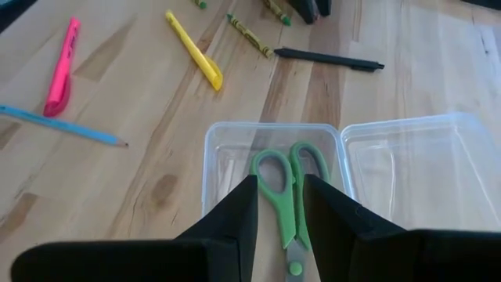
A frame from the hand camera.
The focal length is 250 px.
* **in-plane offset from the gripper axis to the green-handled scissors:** 18mm to the right, 75mm down.
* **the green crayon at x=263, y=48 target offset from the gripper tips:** 0mm to the left, 56mm up, 252mm forward.
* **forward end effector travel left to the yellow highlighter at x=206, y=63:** 214mm.
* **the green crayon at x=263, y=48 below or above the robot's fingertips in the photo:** Above.
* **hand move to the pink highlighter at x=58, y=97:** 211mm to the left, 10mm up, 159mm forward.
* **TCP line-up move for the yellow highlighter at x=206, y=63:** 68mm to the left, 39mm up.
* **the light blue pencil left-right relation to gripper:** Left.
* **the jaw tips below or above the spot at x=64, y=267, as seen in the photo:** Above.
